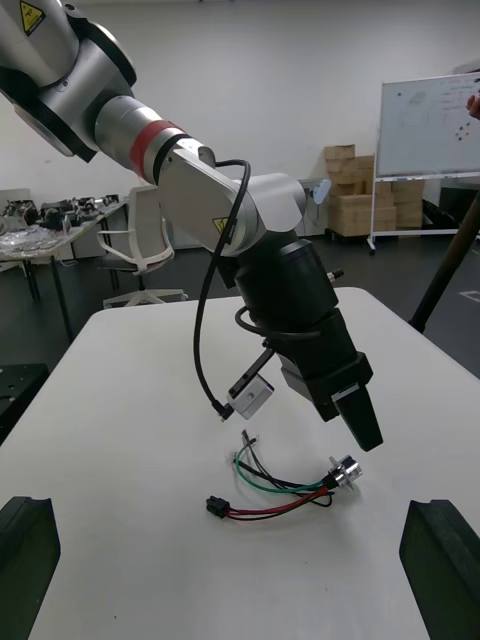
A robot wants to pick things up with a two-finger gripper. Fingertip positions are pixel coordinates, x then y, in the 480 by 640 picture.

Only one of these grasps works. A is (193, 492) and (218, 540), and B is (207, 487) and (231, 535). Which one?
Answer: B

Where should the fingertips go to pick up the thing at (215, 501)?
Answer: [[209, 523], [228, 498]]

